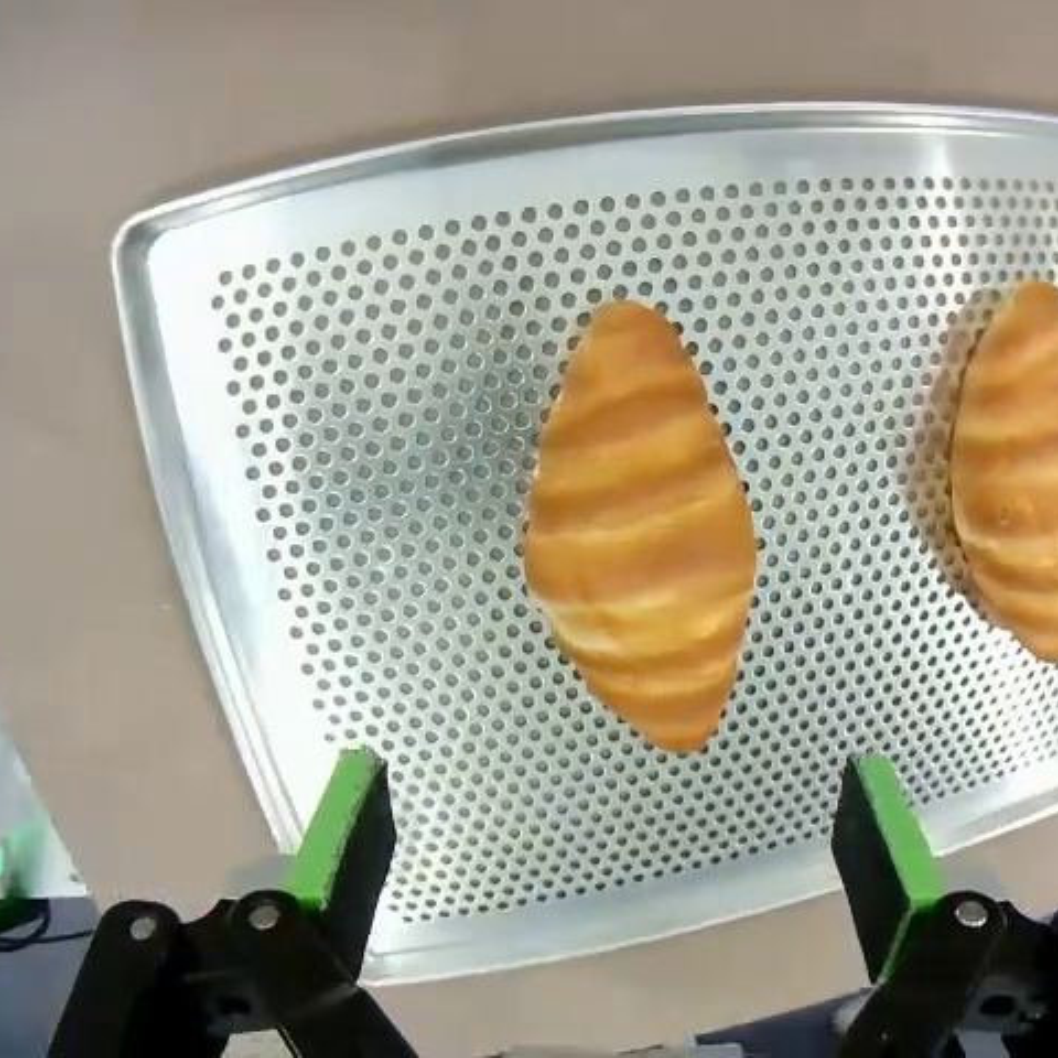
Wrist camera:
Prompt: Determine the length of the golden croissant at [640, 534].
Response: Approx. 11.8cm.

Prompt: What would you say the width of the golden croissant at [640, 534] is?
Response: Approx. 6.7cm.

Prompt: the depth at the bread at [1041, 468]?
Response: Approx. 24.0cm.

